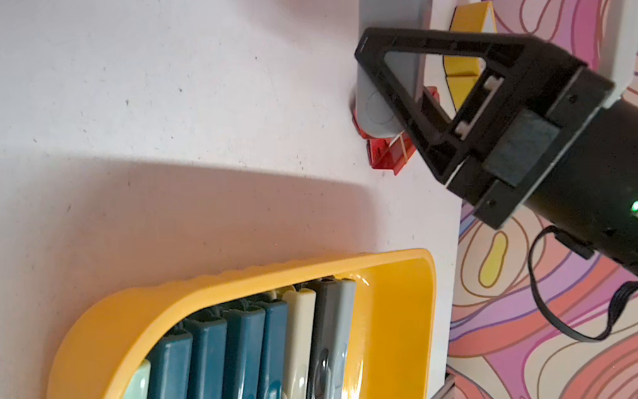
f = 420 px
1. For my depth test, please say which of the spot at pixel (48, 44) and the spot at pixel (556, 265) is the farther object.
spot at pixel (556, 265)
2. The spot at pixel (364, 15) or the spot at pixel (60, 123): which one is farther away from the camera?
spot at pixel (364, 15)
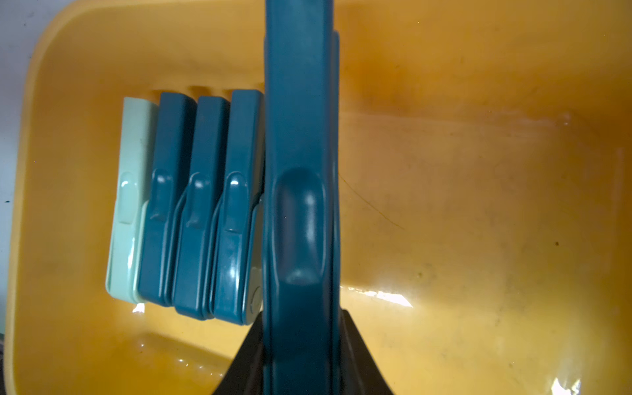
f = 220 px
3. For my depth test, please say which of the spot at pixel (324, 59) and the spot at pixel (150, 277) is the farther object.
spot at pixel (150, 277)
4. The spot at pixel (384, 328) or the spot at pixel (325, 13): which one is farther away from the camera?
spot at pixel (384, 328)
